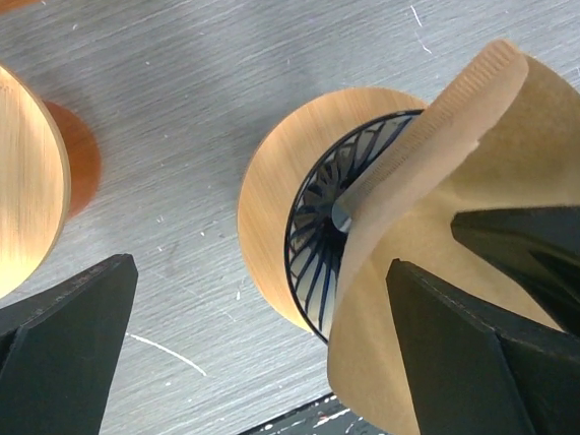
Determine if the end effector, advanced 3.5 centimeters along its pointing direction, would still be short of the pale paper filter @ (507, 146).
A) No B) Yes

A

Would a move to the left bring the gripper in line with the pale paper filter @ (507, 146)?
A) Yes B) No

B

